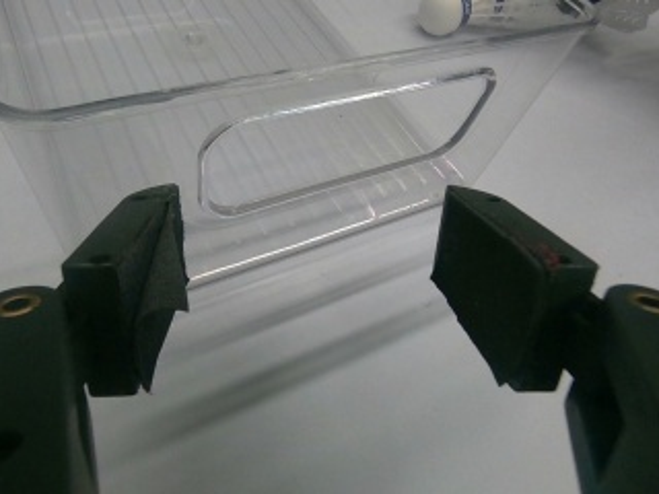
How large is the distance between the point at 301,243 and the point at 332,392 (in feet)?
0.172

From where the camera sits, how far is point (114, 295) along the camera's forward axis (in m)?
0.069

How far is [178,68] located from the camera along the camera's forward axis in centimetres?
19.6

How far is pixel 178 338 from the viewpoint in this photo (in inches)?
5.14

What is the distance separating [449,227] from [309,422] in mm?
68

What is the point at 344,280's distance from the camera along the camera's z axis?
15.6cm

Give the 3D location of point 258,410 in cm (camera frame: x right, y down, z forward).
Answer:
(-2.0, 4.6, 12.5)

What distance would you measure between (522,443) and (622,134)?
185 mm

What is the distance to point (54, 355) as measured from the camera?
0.192ft

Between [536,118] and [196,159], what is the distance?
202mm

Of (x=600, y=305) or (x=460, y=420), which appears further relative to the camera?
(x=460, y=420)

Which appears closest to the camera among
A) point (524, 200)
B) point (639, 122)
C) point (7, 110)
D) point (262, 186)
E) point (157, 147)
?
point (7, 110)

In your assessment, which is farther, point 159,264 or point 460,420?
point 460,420

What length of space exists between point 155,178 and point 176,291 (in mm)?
24

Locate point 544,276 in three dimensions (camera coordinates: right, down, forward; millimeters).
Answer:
(35, 5, 76)

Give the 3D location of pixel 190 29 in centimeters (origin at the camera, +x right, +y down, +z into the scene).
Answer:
(-6.9, -10.8, 21.4)

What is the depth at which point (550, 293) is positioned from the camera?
0.077 meters

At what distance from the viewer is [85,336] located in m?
0.070

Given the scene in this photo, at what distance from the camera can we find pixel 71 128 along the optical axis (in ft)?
0.230

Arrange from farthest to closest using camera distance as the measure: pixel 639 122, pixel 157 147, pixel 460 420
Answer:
pixel 639 122 > pixel 460 420 > pixel 157 147

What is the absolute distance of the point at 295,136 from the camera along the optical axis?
0.188 m

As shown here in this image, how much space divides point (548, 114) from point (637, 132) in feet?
0.166

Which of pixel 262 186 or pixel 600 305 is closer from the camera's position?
pixel 600 305
